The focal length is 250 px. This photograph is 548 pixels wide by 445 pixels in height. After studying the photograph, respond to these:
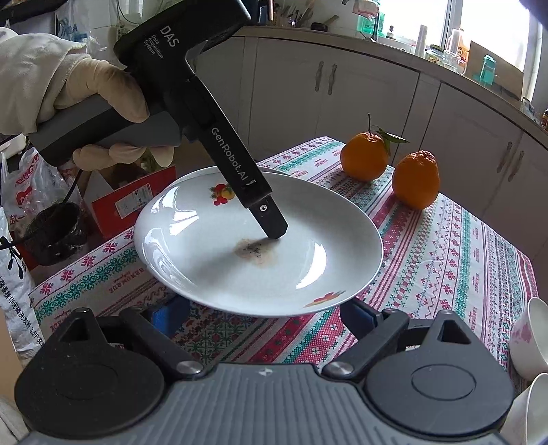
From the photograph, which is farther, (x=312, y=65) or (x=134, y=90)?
(x=312, y=65)

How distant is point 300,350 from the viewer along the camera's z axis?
18.6 centimetres

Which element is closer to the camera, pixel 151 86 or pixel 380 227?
pixel 151 86

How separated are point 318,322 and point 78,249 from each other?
2.565 feet

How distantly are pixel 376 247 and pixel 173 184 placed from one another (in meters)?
0.151

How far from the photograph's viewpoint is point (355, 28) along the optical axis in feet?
3.387

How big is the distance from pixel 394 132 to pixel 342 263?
96.2cm

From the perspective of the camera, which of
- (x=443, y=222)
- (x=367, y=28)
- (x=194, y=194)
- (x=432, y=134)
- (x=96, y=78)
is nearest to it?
(x=96, y=78)

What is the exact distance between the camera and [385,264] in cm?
26.5

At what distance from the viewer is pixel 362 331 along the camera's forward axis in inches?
3.99

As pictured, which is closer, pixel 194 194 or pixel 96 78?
pixel 96 78

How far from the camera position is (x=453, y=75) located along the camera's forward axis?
576mm

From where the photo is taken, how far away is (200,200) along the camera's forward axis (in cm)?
19.2

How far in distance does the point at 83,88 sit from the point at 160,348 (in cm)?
18.0

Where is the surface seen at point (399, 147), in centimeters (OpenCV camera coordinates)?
(54.7, -35.7, 89.5)

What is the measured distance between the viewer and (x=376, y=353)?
0.063 m

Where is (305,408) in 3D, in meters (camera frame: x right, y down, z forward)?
(0.008, 0.037, 0.044)

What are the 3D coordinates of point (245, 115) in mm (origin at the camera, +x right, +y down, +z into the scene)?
(-108, -638, 1259)

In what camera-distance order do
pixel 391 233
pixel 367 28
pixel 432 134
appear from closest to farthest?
pixel 391 233 → pixel 432 134 → pixel 367 28

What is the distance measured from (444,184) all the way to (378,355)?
3.534 feet

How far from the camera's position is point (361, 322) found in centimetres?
10.3

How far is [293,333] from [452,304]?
197mm

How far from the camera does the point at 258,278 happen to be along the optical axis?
0.502 feet
